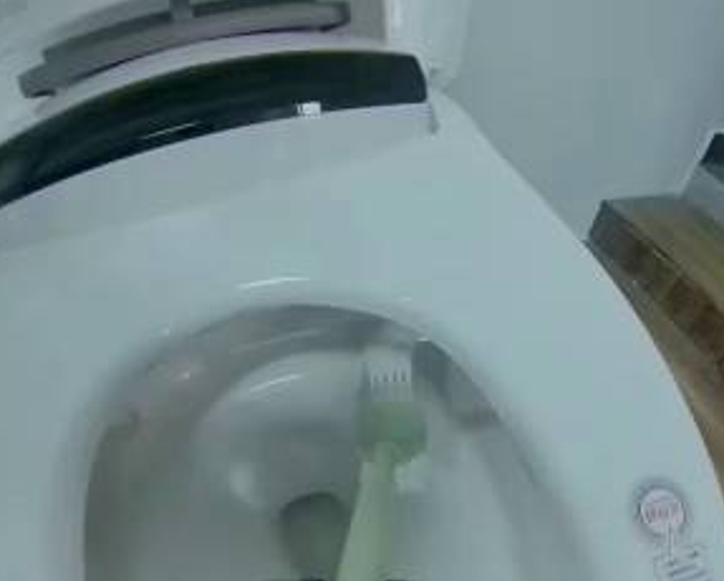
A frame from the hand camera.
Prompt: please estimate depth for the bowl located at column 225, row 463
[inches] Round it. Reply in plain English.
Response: From the lens, the bowl located at column 225, row 463 is about 12 in away.

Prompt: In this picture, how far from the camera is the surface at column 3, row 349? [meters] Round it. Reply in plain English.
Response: From the lens, the surface at column 3, row 349 is about 0.15 m away.

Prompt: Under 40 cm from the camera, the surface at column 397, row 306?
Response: yep

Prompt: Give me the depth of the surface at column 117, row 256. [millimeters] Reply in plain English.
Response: The surface at column 117, row 256 is at a depth of 192 mm.

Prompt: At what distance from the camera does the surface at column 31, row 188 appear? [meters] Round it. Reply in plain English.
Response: Seen from the camera, the surface at column 31, row 188 lies at a depth of 0.18 m.

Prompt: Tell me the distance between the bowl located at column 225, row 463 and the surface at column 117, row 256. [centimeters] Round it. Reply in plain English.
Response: The vector from the bowl located at column 225, row 463 to the surface at column 117, row 256 has a length of 21 cm.

